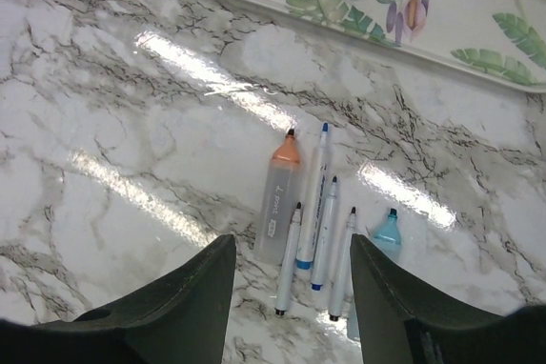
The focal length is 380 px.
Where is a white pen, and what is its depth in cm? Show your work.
Location: (284, 282)
Opposite edges: (280, 315), (296, 205)
Span in pixels = √((296 - 280)² + (315 - 205)²) = 111 px
True span ≈ 8.5 cm
Depth = focal length × true span / span in pixels = 380 × 8.5 / 111 = 29.1 cm
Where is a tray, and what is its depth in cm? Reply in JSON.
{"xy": [524, 26], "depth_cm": 27.4}
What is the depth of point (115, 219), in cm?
30.4
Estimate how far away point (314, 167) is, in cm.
28.2
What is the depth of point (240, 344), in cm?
29.7
